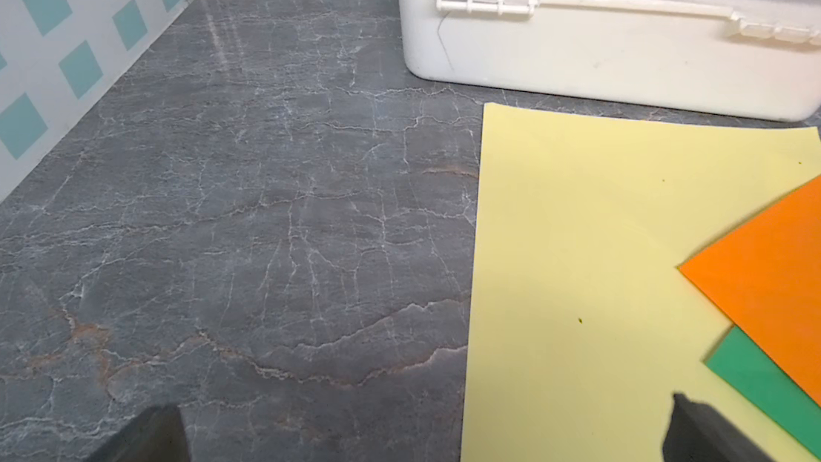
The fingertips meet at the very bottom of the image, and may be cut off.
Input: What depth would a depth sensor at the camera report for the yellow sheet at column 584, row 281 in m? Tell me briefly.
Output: Roughly 0.223 m from the viewpoint.
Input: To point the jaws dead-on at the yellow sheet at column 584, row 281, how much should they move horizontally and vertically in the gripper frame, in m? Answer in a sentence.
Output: Move 0.075 m to the right and 0.059 m down.
